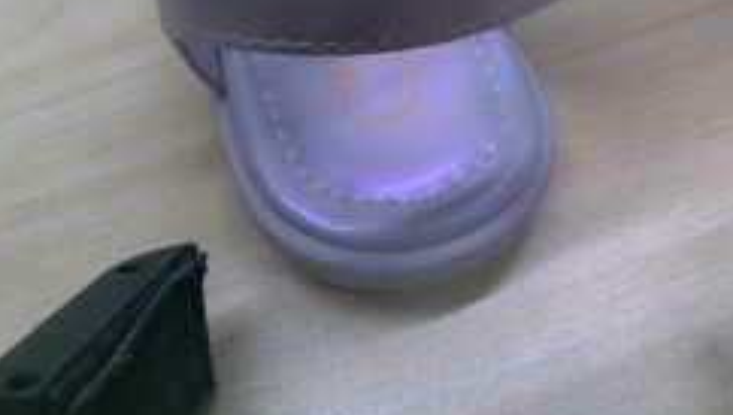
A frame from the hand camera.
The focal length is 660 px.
depth of the surface at x=74, y=56:
141 millimeters.
distant one of the surface at x=616, y=246, the surface at x=625, y=49:
The surface at x=625, y=49.
distance from camera to the surface at x=580, y=168:
120 millimeters.
Euclidean distance the surface at x=580, y=168 to the surface at x=625, y=49:
32 millimeters.
range offset the surface at x=622, y=43 behind the surface at x=467, y=343:
30 millimeters.
